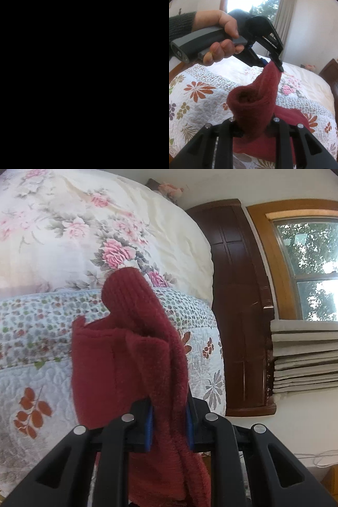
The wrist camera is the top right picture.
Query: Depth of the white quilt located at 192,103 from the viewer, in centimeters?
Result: 28.1 cm.
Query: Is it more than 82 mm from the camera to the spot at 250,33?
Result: Yes.
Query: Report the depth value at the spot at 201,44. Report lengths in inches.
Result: 3.0 in.
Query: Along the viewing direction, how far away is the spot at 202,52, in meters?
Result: 0.081 m.
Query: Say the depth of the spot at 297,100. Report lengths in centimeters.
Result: 46.3 cm.
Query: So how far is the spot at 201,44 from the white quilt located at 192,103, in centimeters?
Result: 32.9 cm.
